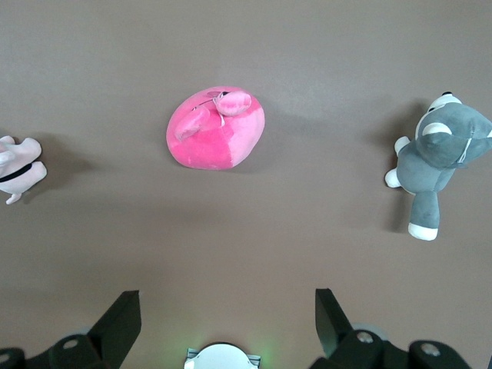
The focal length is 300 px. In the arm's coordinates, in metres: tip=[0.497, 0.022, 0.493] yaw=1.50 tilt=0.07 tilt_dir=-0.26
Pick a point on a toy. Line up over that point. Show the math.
Toy: pixel (216, 127)
Spot straight below the gripper: (243, 171)
Error right in the picture: about -0.040 m
Error up in the picture: about 0.093 m
Picture right, in the arm's axes = (cos(yaw), sin(yaw)) = (cos(1.50), sin(1.50)) = (0.071, 0.997)
Picture up, in the arm's axes = (-sin(yaw), cos(yaw)) = (-0.997, 0.071)
Move = error right * picture right + error up * picture up = -0.040 * (0.071, 0.997) + 0.093 * (-0.997, 0.071) = (-0.096, -0.033) m
Goal = tip + move = (0.497, 0.022) + (-0.096, -0.033) = (0.401, -0.011) m
Distance to move = sqrt((-0.096)^2 + (-0.033)^2) = 0.102 m
Lined up to begin with (within 0.02 m)? 0.102 >= 0.02, so no
